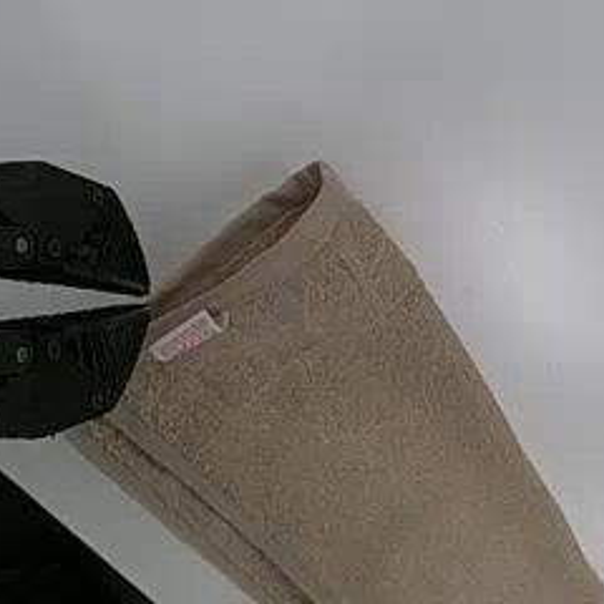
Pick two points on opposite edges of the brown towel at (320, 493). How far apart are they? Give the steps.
Real size ≈ 17.3 cm
Edges: (224, 573), (475, 367)
Size in the image = √((475 - 224)² + (573 - 367)²) = 325 px
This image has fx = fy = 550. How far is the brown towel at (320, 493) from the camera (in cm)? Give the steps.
Distance from the camera = focal length · real size / size in the image = 550 · 17.3 / 325 = 29.3 cm
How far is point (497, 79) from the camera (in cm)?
30.2
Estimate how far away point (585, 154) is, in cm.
34.3
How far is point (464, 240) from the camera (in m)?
0.309
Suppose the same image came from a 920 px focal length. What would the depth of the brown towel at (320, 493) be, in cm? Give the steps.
Distance from the camera = focal length · real size / size in the image = 920 · 17.3 / 325 = 49.0 cm
